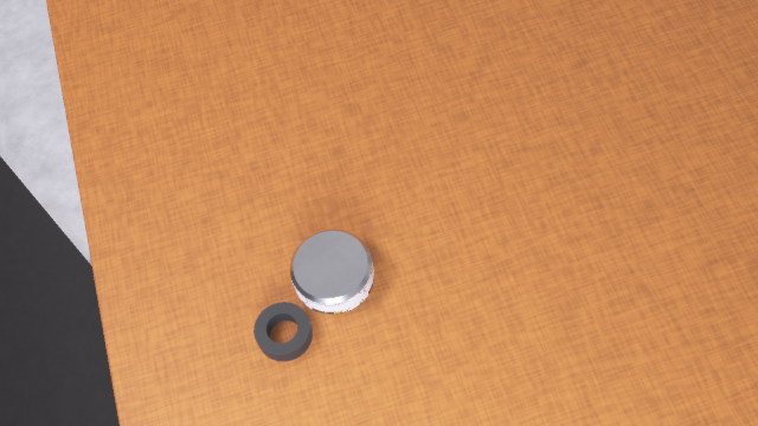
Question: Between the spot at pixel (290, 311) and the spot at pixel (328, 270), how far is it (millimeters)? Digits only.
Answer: 57

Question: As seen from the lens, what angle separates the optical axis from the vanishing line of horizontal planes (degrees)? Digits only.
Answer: 61

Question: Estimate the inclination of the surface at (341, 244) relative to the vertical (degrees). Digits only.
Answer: 90

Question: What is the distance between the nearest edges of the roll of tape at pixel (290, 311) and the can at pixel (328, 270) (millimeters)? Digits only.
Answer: 8

